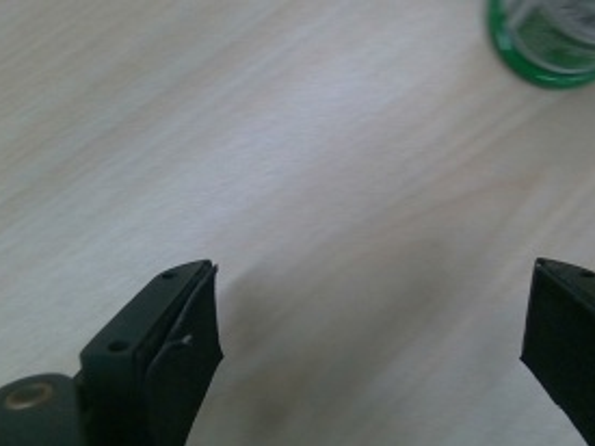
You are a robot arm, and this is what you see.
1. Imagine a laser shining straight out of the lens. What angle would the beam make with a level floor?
Approximately 85°
